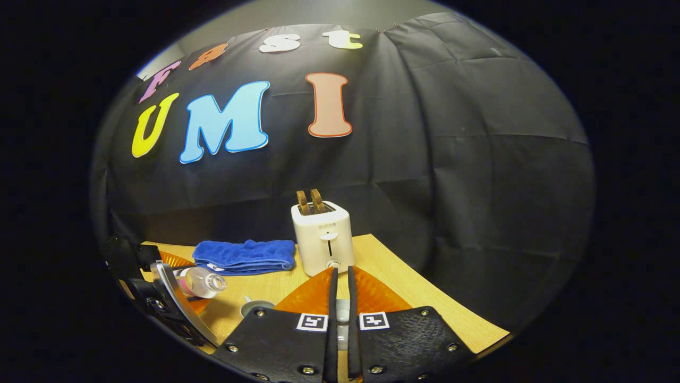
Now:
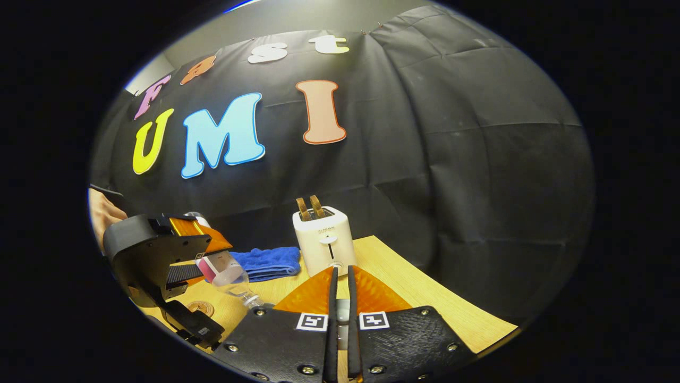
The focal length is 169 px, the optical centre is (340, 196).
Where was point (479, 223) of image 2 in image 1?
[477, 229]
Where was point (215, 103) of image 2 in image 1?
[221, 89]
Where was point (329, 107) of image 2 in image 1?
[337, 101]
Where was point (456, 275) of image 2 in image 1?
[449, 279]
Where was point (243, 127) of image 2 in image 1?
[248, 115]
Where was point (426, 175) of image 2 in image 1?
[429, 177]
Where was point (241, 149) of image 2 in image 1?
[244, 137]
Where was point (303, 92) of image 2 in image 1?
[312, 84]
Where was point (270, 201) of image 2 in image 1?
[269, 192]
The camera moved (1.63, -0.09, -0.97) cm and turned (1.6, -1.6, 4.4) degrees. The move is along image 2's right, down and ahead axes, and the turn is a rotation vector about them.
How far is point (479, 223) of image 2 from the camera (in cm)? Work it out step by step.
In image 1: (477, 229)
Lens distortion: too large to triangulate
Depth by eye ≈ 34.9 cm
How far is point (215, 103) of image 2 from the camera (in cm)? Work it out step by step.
In image 1: (221, 89)
Lens distortion: too large to triangulate
Depth by eye ≈ 42.4 cm
